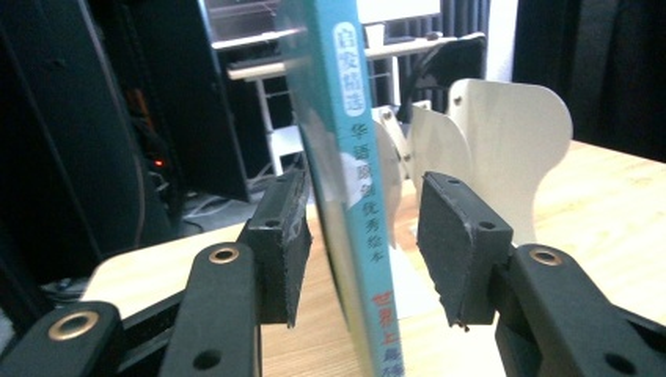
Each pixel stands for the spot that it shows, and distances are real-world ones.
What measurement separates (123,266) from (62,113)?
3.533ft

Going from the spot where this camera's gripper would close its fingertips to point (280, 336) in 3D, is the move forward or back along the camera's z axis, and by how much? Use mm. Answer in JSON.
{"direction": "forward", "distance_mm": 190}

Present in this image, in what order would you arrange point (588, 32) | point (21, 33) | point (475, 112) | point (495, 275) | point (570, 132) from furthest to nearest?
point (588, 32) > point (21, 33) > point (475, 112) > point (570, 132) > point (495, 275)

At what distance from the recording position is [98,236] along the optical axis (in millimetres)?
1368

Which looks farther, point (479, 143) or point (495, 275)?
point (479, 143)

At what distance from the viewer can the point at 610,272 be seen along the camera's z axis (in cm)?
32.0

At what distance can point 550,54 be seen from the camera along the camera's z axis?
1.29 meters

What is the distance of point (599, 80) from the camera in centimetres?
132.6

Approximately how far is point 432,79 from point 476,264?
3.366ft

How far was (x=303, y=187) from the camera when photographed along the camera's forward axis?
0.326ft

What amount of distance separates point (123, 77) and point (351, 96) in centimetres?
203.0

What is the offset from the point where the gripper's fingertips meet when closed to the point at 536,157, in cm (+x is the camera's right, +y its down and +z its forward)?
(18.4, -3.7, 21.0)

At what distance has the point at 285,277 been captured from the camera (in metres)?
0.08

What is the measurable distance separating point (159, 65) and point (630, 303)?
1.92 meters

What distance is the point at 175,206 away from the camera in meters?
1.74

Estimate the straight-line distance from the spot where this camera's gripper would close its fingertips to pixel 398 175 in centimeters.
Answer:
22.7

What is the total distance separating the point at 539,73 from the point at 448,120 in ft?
4.19

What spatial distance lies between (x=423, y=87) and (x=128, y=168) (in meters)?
1.11

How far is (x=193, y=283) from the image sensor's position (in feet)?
0.20

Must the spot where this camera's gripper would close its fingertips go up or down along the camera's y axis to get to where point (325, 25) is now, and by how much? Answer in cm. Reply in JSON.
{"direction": "up", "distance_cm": 4.1}

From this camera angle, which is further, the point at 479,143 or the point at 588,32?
the point at 588,32

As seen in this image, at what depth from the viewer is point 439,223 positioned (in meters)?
0.09

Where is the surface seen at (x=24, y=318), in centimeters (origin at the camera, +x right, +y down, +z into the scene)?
(-97.2, 40.6, 106.7)

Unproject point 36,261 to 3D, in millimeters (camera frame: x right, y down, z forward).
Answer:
(-1045, 256, 1193)

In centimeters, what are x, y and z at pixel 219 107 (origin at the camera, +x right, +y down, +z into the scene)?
(-52.4, -37.4, 156.2)

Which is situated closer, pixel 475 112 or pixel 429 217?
pixel 429 217

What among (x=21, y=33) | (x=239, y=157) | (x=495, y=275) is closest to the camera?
(x=495, y=275)
